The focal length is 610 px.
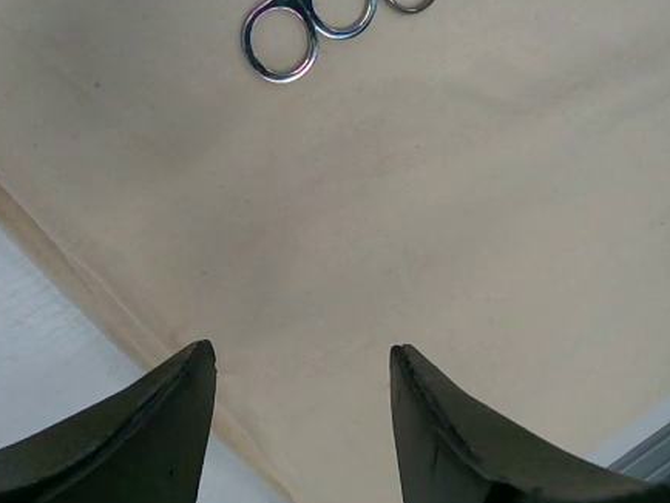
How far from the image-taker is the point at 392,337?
29.1cm

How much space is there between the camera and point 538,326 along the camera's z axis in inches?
12.76

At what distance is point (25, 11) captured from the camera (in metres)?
0.19

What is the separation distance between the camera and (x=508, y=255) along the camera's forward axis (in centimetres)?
29.6

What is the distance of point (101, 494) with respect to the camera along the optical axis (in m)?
0.07

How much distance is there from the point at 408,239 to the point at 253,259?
70 mm

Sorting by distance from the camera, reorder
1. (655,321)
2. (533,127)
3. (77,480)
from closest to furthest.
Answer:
(77,480) → (533,127) → (655,321)

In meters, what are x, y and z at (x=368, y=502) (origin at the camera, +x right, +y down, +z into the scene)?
(0.019, 0.140, 0.332)

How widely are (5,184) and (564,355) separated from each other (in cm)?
29.0

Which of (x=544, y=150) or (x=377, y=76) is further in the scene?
(x=544, y=150)

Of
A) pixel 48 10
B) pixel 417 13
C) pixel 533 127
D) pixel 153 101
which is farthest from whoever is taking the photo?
pixel 533 127

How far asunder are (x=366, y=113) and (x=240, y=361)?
4.64 inches

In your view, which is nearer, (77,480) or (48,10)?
(77,480)

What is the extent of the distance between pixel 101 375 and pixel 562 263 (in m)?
0.23

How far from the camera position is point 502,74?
0.26 metres

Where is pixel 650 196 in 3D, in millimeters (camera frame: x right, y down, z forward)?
(162, -28, 315)

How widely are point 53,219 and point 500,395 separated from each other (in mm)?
246

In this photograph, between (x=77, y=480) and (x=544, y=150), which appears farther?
(x=544, y=150)

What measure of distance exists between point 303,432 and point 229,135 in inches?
5.93

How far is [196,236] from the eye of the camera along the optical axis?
0.771 ft

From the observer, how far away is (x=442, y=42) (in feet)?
0.79

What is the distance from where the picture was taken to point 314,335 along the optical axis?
0.27 m

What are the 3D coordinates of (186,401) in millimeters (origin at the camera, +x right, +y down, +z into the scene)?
(-30, 30, 118)
